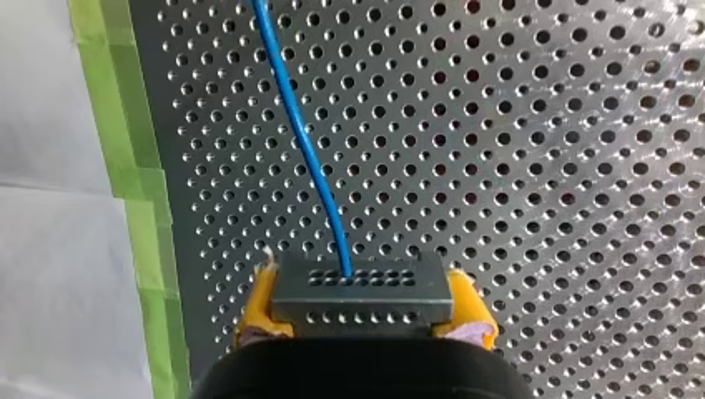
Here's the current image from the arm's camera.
1. depth of the connector located at [361, 291]
No need to be exact.
11 cm.
2. Could you tell me how far apart pixel [311, 135] and the connector located at [361, 291] really are? No need to be exact.
Approximately 25 cm.
3. Pixel [444, 291] — depth? No need to be exact.
Pixel [444, 291] sits about 11 cm away.
4. Depth reading at pixel [320, 60]? No need to be exact.
I'd estimate 33 cm.
5. How far away does pixel [672, 80] sit from the point where this was shot? No need to be exact.
The camera is 29 cm from pixel [672, 80].
6. Need the farther of pixel [582, 168] and pixel [65, 140] from the camera.
Farther: pixel [65, 140]
7. How far into the scene is pixel [311, 135], counting from the camera? No need to be exact.
I'd say 35 cm.
